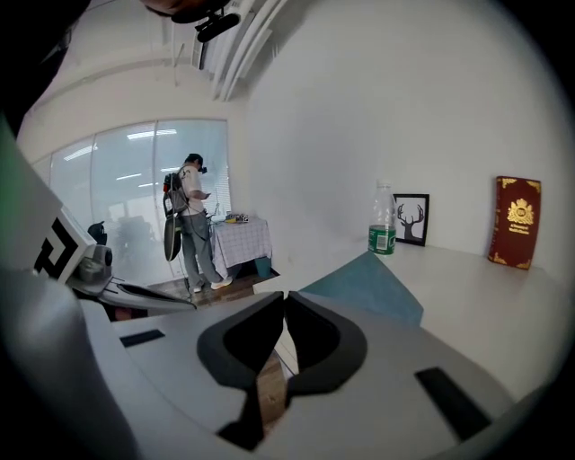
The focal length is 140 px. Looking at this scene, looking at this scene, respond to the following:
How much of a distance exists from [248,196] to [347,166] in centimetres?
169.8

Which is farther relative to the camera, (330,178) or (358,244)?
(330,178)

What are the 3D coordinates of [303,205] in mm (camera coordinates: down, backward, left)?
(-169, -990, -112)

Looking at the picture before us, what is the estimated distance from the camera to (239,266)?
5.607ft

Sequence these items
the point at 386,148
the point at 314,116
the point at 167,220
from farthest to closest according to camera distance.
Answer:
the point at 167,220 → the point at 314,116 → the point at 386,148

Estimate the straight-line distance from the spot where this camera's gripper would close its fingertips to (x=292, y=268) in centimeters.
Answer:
122.3

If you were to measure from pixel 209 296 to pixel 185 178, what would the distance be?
1226 mm

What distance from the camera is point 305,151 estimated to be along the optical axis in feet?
2.851

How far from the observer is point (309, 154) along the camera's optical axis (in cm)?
83.8

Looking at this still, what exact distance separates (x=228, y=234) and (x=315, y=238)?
951mm

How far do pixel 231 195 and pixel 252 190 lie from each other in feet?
1.162

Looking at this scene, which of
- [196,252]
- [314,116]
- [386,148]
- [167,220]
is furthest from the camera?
[196,252]

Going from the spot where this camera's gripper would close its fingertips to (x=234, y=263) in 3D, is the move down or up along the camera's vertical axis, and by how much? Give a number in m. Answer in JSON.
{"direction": "down", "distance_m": 0.349}

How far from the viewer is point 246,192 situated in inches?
79.70

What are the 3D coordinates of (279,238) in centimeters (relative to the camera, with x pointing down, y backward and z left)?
(10.9, -139.5, 8.5)

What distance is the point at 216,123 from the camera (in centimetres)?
162.2

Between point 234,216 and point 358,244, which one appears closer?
point 358,244

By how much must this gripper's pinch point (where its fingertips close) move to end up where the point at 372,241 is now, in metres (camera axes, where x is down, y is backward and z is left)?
(-0.024, -0.165, -0.193)

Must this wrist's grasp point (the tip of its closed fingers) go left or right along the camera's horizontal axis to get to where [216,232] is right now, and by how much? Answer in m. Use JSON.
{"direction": "left", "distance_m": 0.750}

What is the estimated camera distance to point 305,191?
0.940 m

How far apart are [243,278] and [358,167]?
5.396ft

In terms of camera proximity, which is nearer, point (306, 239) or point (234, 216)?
point (306, 239)

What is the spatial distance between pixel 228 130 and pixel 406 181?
230.7cm

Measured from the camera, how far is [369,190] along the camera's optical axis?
563 millimetres

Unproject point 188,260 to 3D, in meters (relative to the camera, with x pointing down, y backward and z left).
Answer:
(0.365, -1.284, 1.105)

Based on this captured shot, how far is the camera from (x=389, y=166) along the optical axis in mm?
463

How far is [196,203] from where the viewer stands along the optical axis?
119.7 cm
